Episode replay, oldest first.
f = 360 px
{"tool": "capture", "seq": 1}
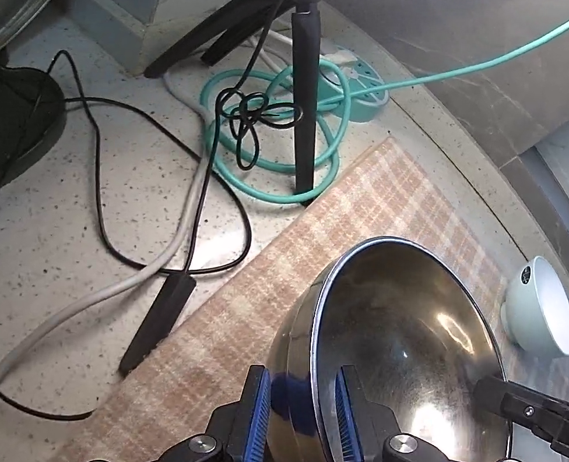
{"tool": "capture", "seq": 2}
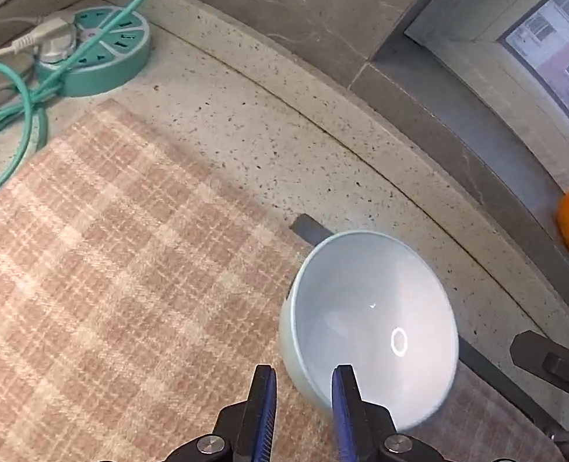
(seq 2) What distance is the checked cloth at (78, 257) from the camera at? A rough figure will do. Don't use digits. nineteen centimetres
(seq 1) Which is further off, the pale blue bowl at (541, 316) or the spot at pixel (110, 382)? the pale blue bowl at (541, 316)
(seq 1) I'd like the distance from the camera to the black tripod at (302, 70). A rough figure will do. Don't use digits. twenty-three centimetres
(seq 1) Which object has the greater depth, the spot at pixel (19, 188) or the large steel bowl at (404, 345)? the spot at pixel (19, 188)
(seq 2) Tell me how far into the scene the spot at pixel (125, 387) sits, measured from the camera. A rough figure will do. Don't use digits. seventeen centimetres
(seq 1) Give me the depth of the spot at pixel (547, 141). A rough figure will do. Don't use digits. forty-seven centimetres
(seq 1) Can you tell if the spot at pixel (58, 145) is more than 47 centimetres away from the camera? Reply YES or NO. NO
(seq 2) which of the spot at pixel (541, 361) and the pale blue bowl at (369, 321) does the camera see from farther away the pale blue bowl at (369, 321)
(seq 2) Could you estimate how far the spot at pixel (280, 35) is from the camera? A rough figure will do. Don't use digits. thirty-one centimetres
